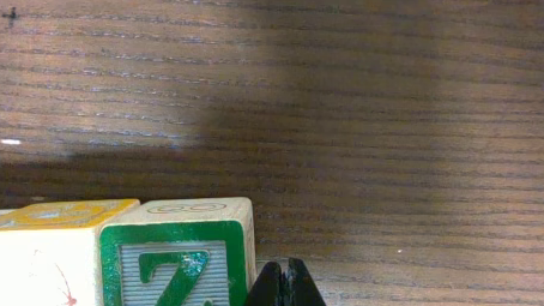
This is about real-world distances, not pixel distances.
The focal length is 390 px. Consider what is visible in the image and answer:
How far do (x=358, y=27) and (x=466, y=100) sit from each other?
39 millimetres

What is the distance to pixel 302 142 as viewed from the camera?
113mm

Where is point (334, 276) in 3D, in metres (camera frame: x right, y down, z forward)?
(0.019, 0.036, 0.115)

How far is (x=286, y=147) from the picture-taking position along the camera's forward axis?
0.113m

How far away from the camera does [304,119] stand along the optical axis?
0.369 feet

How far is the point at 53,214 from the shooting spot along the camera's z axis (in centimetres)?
9.3

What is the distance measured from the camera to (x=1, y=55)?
108 millimetres

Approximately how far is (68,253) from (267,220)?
5.3 cm

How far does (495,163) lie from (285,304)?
80 mm

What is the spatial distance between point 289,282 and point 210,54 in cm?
6.6

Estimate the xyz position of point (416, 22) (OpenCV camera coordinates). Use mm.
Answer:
(42, -38, 113)

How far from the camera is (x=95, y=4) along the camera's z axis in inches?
4.29

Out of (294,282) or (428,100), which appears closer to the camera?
(294,282)

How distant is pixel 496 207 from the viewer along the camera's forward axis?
0.116 metres

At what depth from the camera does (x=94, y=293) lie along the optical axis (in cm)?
7.8

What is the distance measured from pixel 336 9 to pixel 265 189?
0.056 metres

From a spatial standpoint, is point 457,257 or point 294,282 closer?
point 294,282

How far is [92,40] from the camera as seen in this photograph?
0.358ft

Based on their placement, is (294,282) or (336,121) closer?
(294,282)

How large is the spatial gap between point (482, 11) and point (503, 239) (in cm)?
6.8

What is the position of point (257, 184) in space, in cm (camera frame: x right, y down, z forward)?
(-0.4, 0.9, 11.3)
